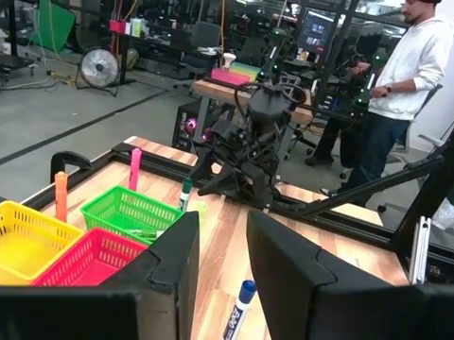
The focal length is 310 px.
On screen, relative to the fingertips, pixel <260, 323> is lower.
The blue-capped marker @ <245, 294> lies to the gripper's right.
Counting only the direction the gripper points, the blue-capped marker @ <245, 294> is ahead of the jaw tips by 18.5cm.
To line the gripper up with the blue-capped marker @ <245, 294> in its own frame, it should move 4.4cm to the right and 19.5cm down.
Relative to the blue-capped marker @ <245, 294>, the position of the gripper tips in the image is higher.
